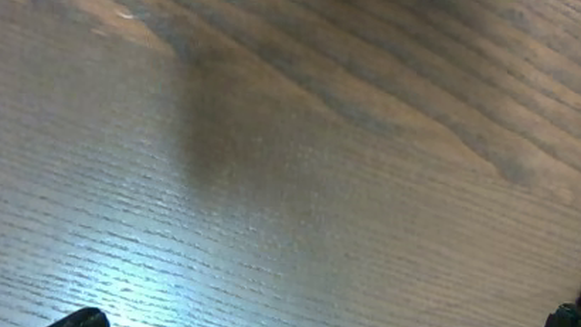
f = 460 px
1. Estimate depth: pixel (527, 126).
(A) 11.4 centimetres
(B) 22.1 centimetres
(B)
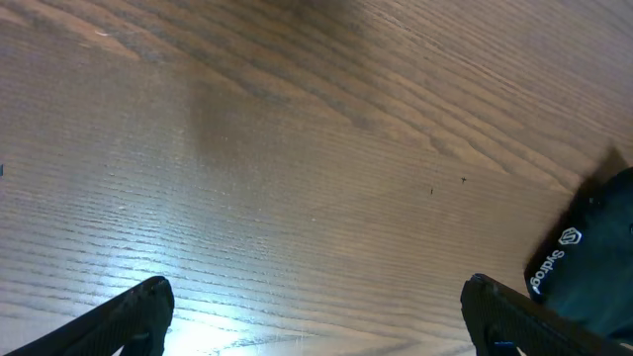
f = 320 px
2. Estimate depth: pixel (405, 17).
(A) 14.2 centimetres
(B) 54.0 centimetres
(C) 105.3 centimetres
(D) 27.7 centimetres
(D)
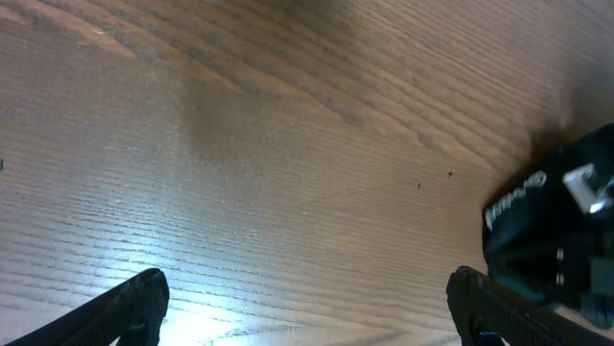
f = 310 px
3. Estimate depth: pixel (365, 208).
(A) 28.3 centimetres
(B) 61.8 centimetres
(A)
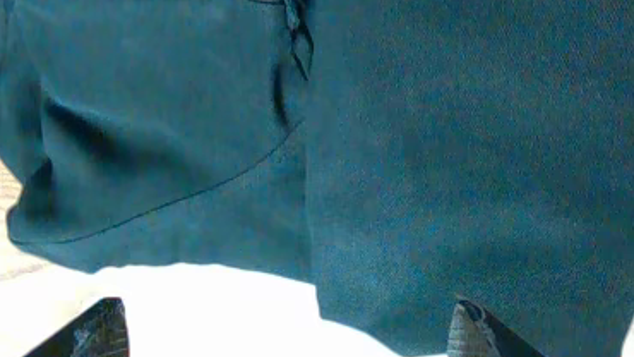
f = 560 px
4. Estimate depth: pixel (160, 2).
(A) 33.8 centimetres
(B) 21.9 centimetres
(B)
